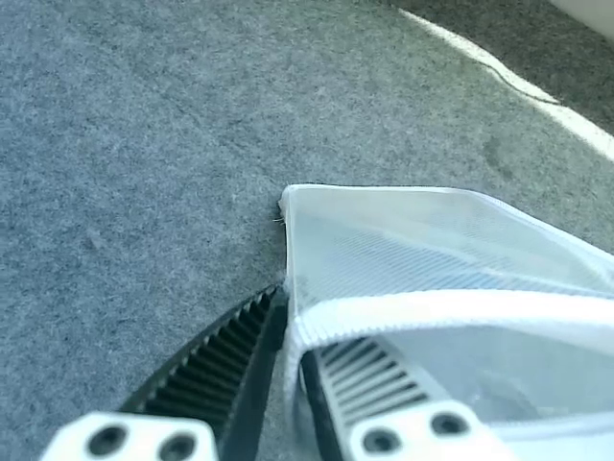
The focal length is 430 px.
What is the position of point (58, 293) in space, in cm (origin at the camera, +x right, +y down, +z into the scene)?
(-15.0, 3.9, 26.4)

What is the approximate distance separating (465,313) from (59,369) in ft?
0.79

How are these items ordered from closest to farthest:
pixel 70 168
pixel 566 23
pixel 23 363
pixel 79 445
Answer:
pixel 79 445, pixel 23 363, pixel 70 168, pixel 566 23

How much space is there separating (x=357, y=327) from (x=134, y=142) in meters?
0.26

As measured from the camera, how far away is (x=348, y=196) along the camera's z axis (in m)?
0.29

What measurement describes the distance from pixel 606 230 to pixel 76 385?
366 millimetres

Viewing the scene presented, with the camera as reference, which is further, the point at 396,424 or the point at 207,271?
the point at 207,271

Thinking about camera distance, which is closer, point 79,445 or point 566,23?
point 79,445

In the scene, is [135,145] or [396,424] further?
[135,145]

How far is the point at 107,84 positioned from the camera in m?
0.32

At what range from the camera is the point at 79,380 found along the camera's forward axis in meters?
0.25

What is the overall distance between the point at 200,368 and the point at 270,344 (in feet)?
0.08

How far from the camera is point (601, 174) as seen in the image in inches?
13.15

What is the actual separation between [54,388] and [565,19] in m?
0.49

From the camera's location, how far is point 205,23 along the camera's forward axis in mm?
348

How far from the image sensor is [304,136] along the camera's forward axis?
0.32 metres

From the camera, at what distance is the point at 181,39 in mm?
340

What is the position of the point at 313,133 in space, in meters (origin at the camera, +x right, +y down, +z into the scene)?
(0.005, -0.070, 0.322)

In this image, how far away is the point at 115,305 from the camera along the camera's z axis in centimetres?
26.4

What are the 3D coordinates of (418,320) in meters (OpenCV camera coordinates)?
(0.025, 0.020, 0.097)

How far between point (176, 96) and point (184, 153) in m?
0.05

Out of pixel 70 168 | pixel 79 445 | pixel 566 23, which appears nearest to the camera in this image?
pixel 79 445

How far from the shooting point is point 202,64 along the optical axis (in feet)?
1.10
